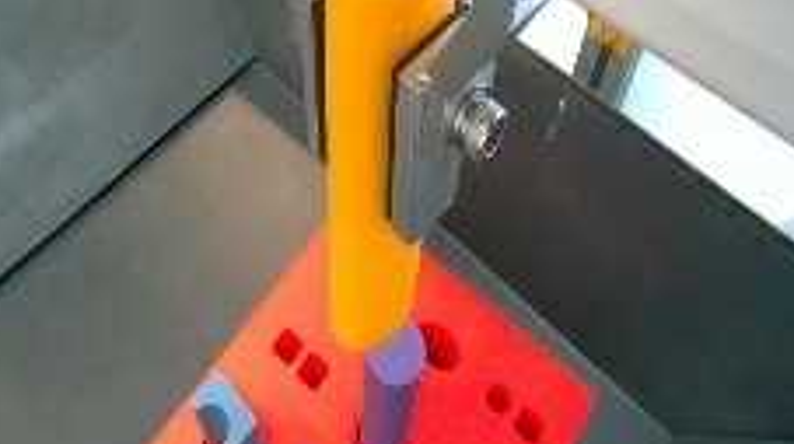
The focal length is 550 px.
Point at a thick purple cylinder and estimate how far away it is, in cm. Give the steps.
Location: (397, 368)
Opposite edges: (365, 388), (413, 399)
Size in the image = √((413 - 365)² + (399 - 388)²) = 49 px
True size ≈ 2.7 cm
Depth = focal length · true size / size in the image = 550 · 2.7 / 49 = 30.3 cm
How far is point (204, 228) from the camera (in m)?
0.515
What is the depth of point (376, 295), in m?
0.171
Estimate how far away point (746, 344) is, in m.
0.368
